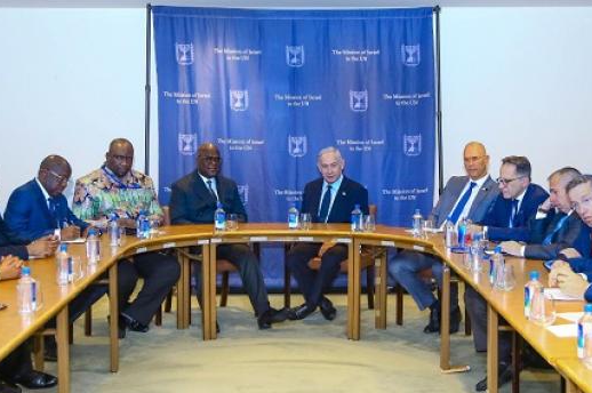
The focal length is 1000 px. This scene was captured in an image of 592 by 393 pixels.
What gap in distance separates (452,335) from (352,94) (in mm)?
2683

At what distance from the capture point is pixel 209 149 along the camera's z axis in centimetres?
803

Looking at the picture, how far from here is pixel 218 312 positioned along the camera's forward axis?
814 cm

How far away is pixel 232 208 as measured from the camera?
26.5 ft

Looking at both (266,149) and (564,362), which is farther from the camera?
(266,149)

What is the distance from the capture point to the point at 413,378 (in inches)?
239

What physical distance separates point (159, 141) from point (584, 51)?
3942 millimetres

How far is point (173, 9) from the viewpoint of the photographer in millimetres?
8853

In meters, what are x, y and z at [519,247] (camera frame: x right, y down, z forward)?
(1.36, 0.31, 6.07)

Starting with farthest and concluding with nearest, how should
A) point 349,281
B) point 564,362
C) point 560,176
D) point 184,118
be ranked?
1. point 184,118
2. point 349,281
3. point 560,176
4. point 564,362

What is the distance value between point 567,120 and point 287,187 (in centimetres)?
264

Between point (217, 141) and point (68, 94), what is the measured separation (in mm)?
1452

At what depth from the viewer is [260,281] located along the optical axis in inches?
301

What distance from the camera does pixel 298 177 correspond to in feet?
29.7

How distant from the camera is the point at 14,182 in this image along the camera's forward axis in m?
9.10

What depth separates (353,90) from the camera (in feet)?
29.5

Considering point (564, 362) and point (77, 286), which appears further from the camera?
point (77, 286)

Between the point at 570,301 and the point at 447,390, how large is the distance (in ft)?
5.00

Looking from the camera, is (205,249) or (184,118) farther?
(184,118)

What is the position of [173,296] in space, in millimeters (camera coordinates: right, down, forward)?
(-1037, 844, 8467)

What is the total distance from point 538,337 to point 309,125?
5.41 metres

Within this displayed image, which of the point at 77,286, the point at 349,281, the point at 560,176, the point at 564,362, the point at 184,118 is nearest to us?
the point at 564,362

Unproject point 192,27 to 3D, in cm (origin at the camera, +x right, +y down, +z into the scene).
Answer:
(-92, -150, 888)
